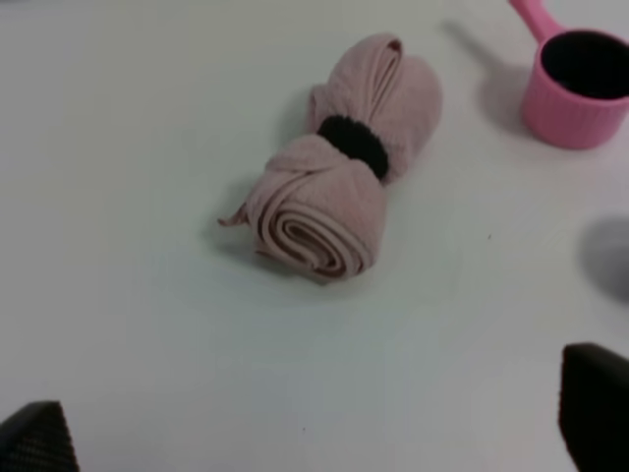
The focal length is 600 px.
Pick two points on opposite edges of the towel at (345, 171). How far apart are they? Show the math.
True size ≈ 19.5 cm
Opposite edges: (282, 261), (424, 62)
Size in pixels = √((424 - 282)² + (261 - 62)²) = 244 px
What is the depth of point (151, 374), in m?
0.404
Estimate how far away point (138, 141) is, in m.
0.522
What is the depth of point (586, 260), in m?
0.452
